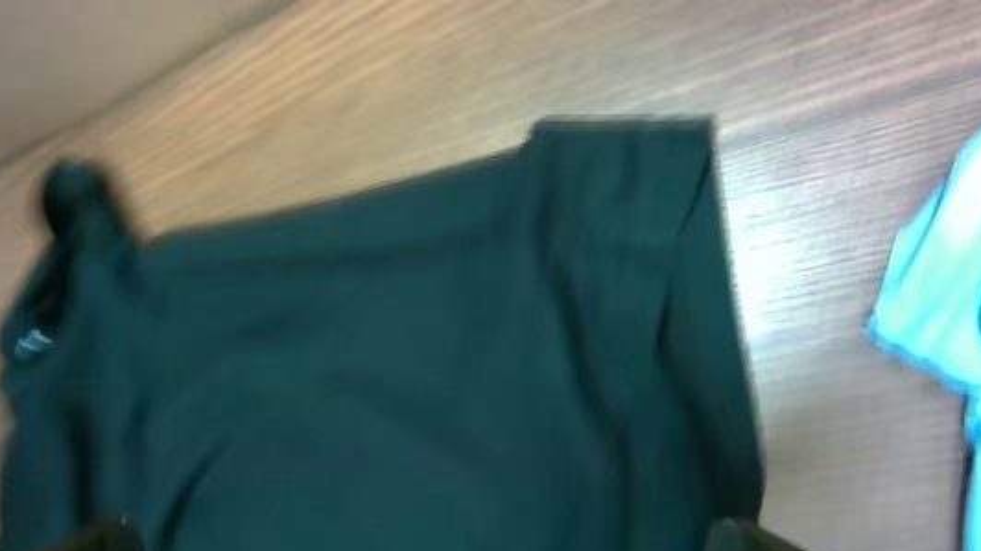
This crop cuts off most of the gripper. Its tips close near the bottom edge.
<question>Which direction and how far sideways to align the fingertips with the light blue fabric garment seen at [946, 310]? Reply in plain English.</question>
<answer>From here, 7 inches to the right.</answer>
<question>How far must you still advance to be level with the light blue fabric garment? Reply in plain English.</question>
<answer>5 inches forward.</answer>
<question>what depth is the dark fabric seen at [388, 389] at
Reply in plain English.</question>
<answer>Looks like 13 inches.</answer>
<question>Does the dark fabric lie on the left-hand or right-hand side of the gripper? Reply in plain English.</question>
<answer>Left.</answer>
